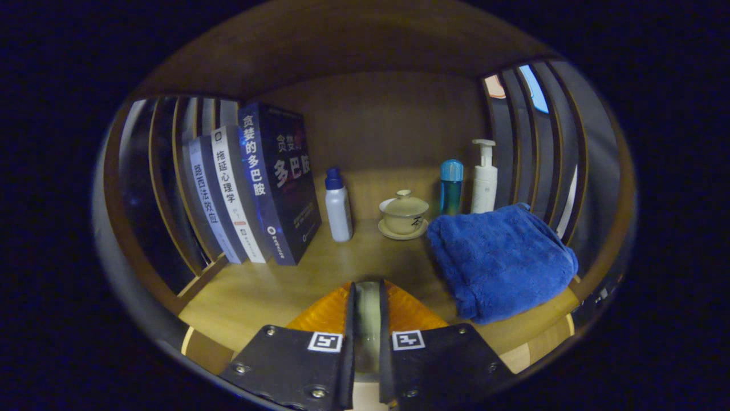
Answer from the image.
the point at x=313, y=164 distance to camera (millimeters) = 347
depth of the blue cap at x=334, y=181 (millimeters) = 273
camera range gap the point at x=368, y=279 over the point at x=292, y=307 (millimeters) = 44
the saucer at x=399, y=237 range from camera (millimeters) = 294
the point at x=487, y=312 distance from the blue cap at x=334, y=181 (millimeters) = 268
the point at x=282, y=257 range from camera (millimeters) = 246
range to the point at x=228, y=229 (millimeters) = 229
